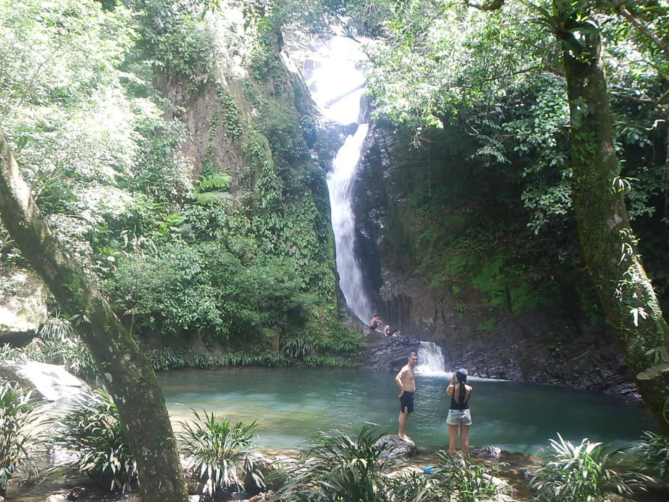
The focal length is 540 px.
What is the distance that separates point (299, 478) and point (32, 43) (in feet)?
36.3

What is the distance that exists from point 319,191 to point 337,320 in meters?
5.81

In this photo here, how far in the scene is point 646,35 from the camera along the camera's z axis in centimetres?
486

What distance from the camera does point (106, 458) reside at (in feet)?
19.1

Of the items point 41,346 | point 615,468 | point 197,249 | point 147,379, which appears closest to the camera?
point 147,379

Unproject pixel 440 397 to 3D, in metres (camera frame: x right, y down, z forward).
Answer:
(2.48, 3.42, 12.58)

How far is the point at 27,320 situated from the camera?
1233cm

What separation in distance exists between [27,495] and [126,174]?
37.7ft

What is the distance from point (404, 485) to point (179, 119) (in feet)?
61.1

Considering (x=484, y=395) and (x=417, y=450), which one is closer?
(x=417, y=450)

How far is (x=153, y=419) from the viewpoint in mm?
4061

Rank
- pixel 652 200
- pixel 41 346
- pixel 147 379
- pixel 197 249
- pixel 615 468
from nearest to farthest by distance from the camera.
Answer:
pixel 147 379 → pixel 615 468 → pixel 41 346 → pixel 652 200 → pixel 197 249

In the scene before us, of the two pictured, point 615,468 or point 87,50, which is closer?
point 615,468

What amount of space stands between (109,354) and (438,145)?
17129 millimetres

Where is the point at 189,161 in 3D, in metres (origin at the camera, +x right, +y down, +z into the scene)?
(-5.35, -3.31, 20.06)

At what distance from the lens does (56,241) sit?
13.5 ft

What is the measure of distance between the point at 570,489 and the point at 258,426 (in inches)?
223

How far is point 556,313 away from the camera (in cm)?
1600

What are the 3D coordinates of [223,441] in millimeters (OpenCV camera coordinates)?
(-1274, 2183, 6212)

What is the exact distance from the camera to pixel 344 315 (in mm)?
19200

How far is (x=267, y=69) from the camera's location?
77.1ft

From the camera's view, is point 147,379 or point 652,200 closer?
point 147,379

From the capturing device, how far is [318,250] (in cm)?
2050
